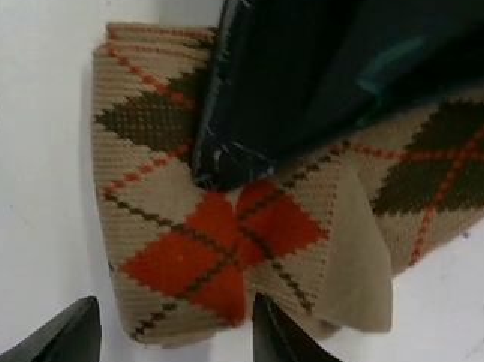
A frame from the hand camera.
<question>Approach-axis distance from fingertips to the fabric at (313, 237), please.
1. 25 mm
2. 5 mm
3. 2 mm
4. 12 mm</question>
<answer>1.</answer>
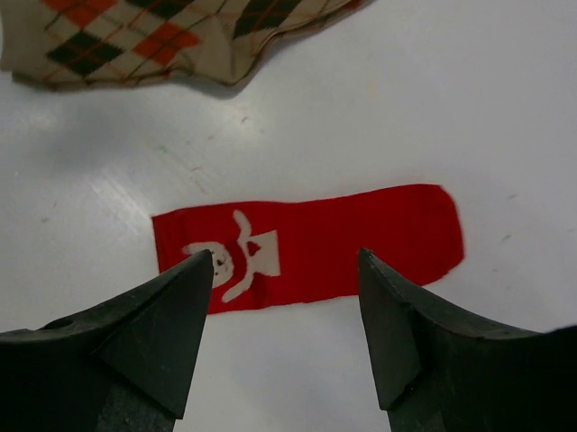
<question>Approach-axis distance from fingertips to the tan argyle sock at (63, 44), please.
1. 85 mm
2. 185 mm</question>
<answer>2.</answer>
